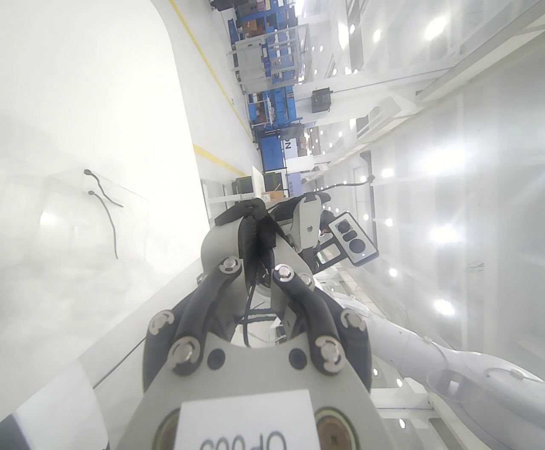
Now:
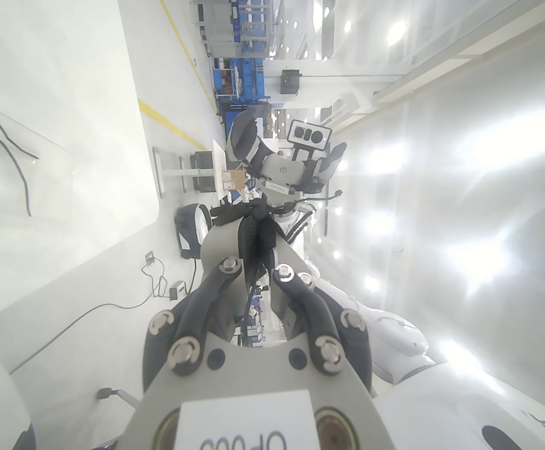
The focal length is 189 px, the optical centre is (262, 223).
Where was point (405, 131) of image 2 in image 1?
[464, 125]
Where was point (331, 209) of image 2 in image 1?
[380, 220]
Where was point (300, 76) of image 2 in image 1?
[331, 92]
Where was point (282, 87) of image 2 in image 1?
[314, 106]
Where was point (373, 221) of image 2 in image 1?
[436, 232]
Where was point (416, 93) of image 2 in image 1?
[471, 83]
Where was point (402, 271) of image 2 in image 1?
[487, 292]
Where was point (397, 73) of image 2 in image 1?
[443, 67]
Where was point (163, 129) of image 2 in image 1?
[208, 163]
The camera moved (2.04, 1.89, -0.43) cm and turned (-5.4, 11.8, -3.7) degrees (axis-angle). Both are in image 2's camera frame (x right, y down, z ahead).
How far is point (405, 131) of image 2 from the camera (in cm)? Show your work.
Match in image 1: (464, 125)
Lens distortion: small
Without the rotation = (464, 125) rotated by (5.4, -11.8, 3.7) degrees = (407, 132)
Shift in x = 407 - 405 = 2 px, too small to triangulate
Estimated depth ≈ 424.8 cm
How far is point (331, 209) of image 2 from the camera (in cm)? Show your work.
Match in image 1: (380, 220)
Lens distortion: small
Without the rotation = (380, 220) rotated by (5.4, -11.8, 3.7) degrees = (332, 209)
Shift in x = 332 - 331 = 1 px, too small to triangulate
Estimated depth ≈ 621.9 cm
